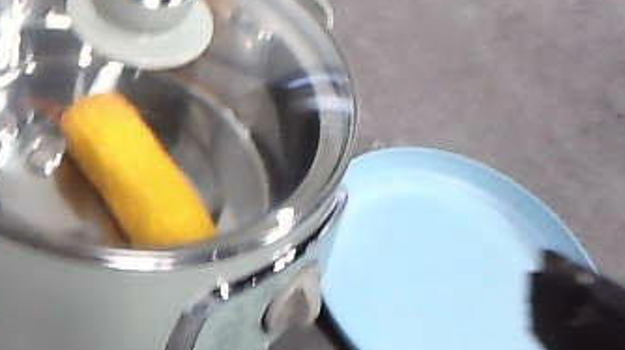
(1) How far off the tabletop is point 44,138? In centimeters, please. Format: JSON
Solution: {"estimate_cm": 3.8}
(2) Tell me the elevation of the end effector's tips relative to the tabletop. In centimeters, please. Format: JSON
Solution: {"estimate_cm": 31.7}
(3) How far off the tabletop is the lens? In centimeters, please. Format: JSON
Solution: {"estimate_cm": 42.6}
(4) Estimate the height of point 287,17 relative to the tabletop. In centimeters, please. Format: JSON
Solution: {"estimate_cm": 12.5}
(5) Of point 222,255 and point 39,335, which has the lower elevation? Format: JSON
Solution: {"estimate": "point 39,335"}
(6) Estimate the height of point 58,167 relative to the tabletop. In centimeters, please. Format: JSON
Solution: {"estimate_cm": 3.3}
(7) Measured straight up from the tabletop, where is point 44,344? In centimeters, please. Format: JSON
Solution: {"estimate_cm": 7.5}
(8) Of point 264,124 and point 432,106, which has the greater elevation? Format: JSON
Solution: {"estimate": "point 264,124"}
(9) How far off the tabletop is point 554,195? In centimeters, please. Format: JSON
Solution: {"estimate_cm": 0.0}
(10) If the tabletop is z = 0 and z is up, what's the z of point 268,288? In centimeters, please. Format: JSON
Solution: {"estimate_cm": 10.5}
